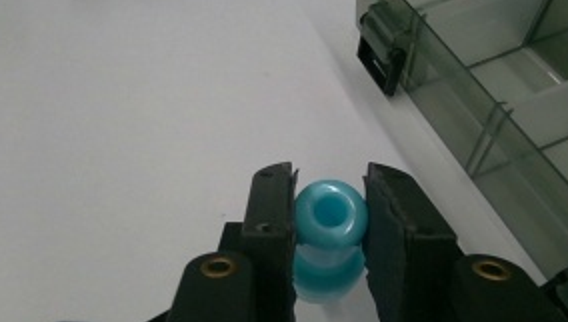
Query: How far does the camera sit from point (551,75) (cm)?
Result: 18.8 cm
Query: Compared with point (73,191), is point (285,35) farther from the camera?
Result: yes
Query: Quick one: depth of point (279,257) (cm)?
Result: 7.2 cm
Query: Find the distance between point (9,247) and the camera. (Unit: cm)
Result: 17.1 cm
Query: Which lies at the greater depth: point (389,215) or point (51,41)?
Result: point (51,41)
